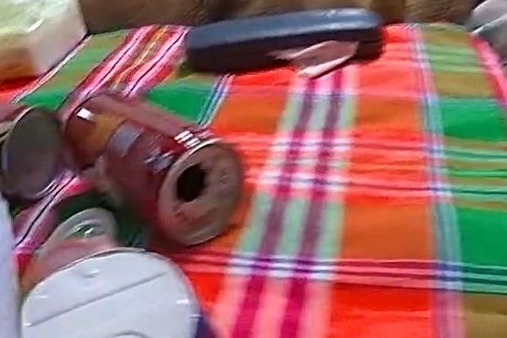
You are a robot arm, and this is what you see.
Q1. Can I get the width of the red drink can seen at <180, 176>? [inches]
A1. ~1.7 in

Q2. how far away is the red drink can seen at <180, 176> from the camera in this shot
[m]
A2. ~0.226 m

